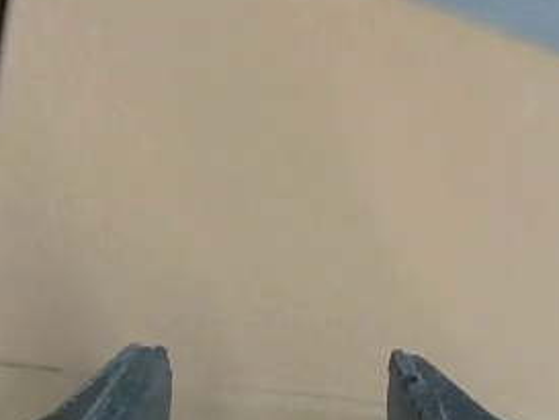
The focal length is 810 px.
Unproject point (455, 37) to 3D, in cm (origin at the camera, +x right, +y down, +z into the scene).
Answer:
(7.2, -7.0, 33.4)

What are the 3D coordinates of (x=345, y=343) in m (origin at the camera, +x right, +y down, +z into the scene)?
(0.021, 0.042, 0.250)

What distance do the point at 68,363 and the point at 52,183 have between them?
0.176 ft

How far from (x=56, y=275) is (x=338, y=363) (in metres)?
0.088

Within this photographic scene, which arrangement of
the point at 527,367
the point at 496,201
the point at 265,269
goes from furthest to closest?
the point at 496,201 → the point at 527,367 → the point at 265,269

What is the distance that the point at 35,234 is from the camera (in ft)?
0.725

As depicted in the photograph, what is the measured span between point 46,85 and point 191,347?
0.091 metres

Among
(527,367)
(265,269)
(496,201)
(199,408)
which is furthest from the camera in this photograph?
(496,201)

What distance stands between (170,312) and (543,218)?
16.2 cm

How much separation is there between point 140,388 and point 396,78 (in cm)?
21.7

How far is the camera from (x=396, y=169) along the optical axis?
0.293 meters

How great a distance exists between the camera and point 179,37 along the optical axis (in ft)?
0.909

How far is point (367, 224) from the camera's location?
276 millimetres

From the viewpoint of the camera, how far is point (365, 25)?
1.041ft

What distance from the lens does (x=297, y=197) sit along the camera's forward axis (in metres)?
0.268

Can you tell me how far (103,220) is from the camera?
0.233 m

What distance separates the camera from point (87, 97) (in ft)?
0.820

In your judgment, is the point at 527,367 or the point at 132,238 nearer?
the point at 132,238

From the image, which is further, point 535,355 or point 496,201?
point 496,201

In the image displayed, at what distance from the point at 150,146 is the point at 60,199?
0.117 ft

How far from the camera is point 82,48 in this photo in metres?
0.258

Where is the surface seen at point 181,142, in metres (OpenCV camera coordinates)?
(-0.031, -0.021, 0.258)
